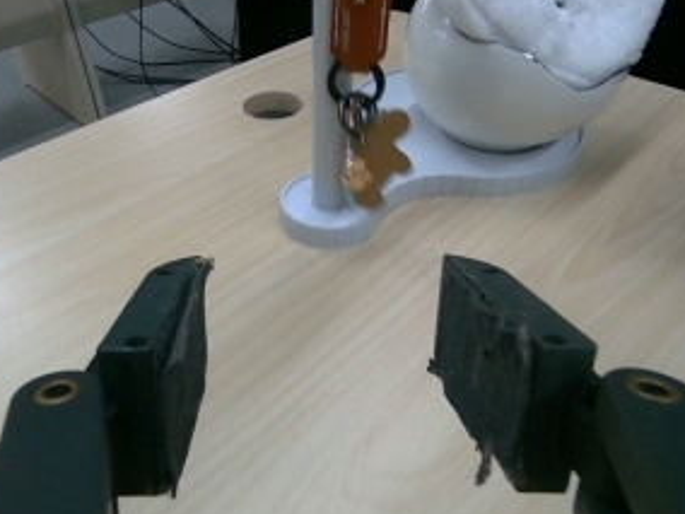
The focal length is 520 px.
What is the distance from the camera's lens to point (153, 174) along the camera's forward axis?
34.5 centimetres

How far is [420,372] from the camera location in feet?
0.781

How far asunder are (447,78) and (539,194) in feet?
0.315

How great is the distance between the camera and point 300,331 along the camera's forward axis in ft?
0.828

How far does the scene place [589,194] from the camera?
1.146ft

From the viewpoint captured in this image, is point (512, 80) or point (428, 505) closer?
point (428, 505)

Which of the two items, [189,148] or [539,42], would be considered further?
[189,148]

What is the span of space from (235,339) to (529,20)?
22.4 centimetres

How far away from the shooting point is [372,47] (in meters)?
0.231

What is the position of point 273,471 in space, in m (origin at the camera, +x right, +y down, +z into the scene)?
(-0.027, 0.084, 0.202)

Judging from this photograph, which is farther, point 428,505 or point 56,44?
point 56,44

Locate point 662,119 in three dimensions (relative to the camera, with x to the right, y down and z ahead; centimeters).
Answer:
(24.0, -10.5, 42.6)

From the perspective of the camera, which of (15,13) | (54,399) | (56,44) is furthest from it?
(56,44)

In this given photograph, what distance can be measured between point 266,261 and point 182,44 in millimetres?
2022

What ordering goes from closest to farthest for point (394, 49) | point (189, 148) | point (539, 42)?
point (539, 42), point (189, 148), point (394, 49)

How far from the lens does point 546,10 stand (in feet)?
0.954

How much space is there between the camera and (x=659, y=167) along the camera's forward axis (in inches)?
14.80

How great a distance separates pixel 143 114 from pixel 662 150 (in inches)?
15.19

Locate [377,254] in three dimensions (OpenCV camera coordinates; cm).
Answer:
(1.8, -0.1, 29.4)

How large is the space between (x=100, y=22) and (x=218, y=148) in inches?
85.11

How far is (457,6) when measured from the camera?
284mm

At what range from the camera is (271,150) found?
1.218 feet

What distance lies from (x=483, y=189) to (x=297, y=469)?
0.685ft
